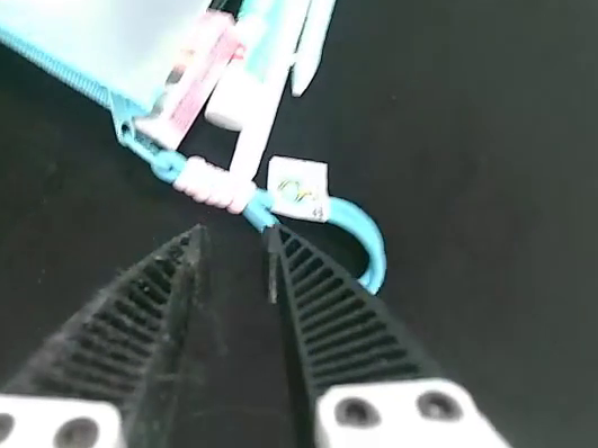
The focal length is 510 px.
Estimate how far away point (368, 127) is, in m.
0.27
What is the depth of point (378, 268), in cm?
25.6
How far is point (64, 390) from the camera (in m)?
0.08
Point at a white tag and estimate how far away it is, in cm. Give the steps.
Position in the image: (297, 184)
Edge pixels: (295, 217), (302, 160)
Size in the image = sqrt((302 - 295)^2 + (217 - 160)^2) = 57 px
Real size: about 2.8 cm
Distance = focal length * real size / size in the image = 510 * 2.8 / 57 = 25.1 cm
